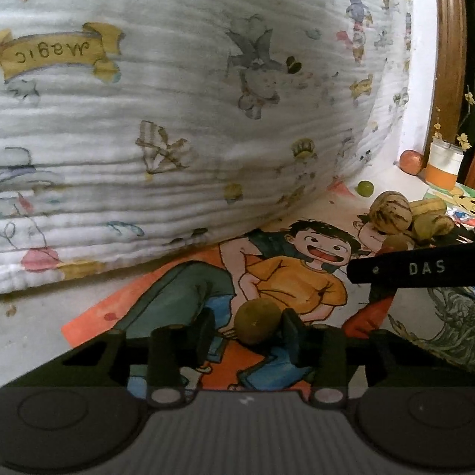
Operator: How far into the scene is the kiwi at <258, 318>, counting from the camera? A rough figure will do.
Robot: 6 in
